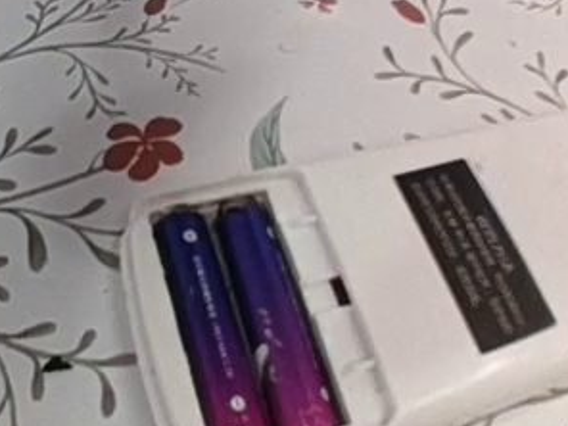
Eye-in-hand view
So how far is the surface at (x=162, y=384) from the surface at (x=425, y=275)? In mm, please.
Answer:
Close to 47mm.
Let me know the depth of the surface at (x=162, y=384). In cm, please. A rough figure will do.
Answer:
Roughly 10cm.
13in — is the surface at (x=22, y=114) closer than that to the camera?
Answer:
yes
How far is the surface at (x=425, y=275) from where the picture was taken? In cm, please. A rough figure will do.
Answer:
Roughly 11cm from the viewpoint.
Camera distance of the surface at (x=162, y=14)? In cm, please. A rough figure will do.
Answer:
The camera is 16cm from the surface at (x=162, y=14).
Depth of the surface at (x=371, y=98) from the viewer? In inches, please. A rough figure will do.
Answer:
Somewhere near 6in.
